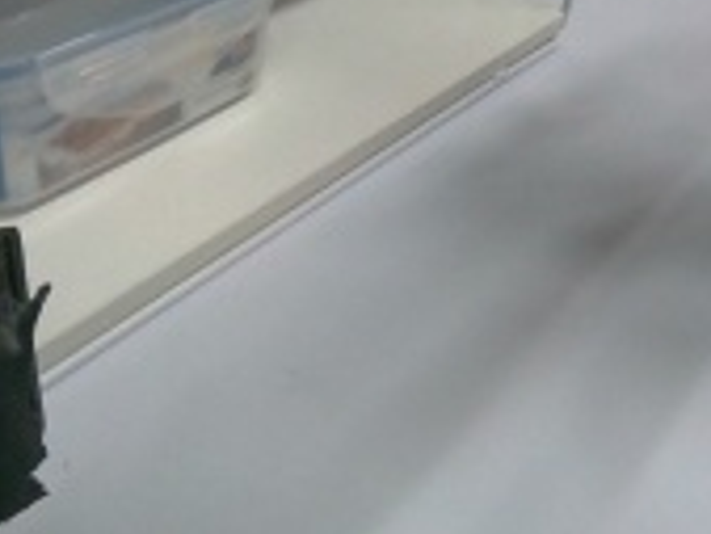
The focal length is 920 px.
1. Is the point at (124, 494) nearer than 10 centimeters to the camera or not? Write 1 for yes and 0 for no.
0
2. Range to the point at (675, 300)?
The depth is 28.4 centimeters.
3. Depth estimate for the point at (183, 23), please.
About 25.5 centimeters from the camera.
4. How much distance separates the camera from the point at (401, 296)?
Around 27.1 centimeters.
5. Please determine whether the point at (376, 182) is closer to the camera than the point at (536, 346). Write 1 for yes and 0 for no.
0
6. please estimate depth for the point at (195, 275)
Around 26.2 centimeters.
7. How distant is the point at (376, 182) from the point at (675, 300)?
I get 10.5 centimeters.
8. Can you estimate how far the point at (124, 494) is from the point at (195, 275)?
Straight line: 7.1 centimeters.
